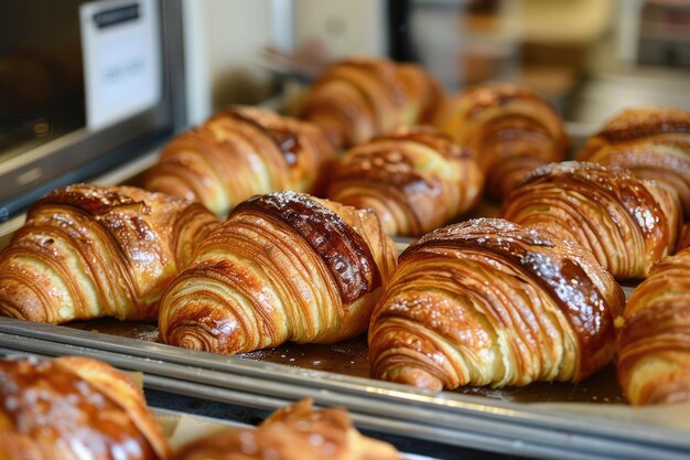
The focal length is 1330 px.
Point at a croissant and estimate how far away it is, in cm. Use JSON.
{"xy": [493, 309], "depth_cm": 60.1}
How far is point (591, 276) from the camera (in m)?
0.625
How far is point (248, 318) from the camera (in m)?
0.644
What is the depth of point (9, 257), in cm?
69.8
